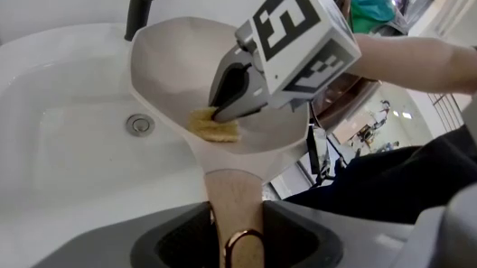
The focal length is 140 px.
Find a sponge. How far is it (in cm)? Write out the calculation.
Location: (210, 128)
Edge pixels: (191, 113), (237, 140)
Span in pixels = sqrt((237 - 191)^2 + (140 - 113)^2) = 53 px
True span ≈ 8.3 cm
Depth = focal length * true span / span in pixels = 140 * 8.3 / 53 = 21.9 cm
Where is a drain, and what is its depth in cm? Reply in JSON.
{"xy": [137, 122], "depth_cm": 27.1}
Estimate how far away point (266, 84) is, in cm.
13.6
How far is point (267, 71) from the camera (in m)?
0.098
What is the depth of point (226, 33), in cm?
26.2
